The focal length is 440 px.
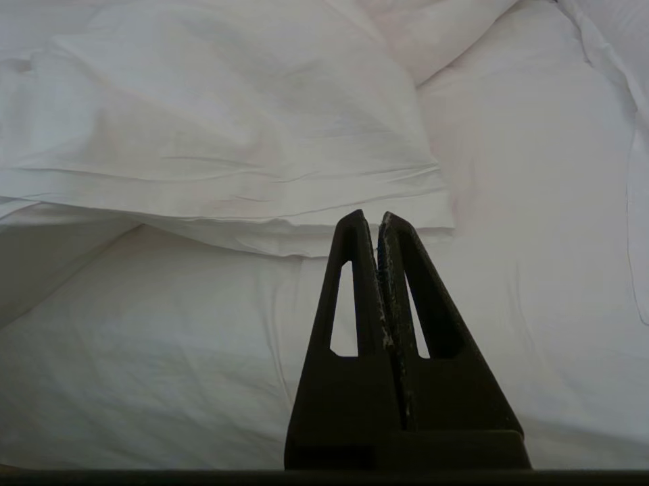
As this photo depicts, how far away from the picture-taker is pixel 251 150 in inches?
13.29

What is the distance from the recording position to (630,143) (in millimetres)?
448

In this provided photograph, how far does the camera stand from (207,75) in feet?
1.15

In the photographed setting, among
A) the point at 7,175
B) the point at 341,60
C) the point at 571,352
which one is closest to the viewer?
the point at 7,175

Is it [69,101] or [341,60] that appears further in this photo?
[341,60]

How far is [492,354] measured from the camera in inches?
11.98

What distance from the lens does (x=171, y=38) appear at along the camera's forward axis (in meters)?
0.35

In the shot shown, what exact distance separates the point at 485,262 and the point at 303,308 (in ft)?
0.50

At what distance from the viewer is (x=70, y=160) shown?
0.834 feet

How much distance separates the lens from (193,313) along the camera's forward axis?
1.159 feet

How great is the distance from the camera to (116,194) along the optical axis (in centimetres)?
26.7

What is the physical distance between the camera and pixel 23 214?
0.790 ft

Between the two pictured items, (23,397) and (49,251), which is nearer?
(49,251)

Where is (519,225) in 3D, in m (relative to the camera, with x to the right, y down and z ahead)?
(0.172, -0.015, 0.377)

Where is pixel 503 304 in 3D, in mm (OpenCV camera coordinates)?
(136, 47, 325)

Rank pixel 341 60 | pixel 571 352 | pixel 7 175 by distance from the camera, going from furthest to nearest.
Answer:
pixel 341 60 → pixel 571 352 → pixel 7 175

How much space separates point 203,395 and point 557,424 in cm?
26.0

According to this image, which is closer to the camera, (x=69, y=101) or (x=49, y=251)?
(x=69, y=101)

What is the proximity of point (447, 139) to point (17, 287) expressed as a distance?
0.42 metres

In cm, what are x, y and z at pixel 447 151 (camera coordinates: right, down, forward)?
(13.3, -9.8, 46.4)

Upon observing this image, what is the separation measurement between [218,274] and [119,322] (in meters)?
0.09

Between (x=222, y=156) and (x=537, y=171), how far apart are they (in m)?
0.30

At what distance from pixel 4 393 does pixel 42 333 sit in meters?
0.08
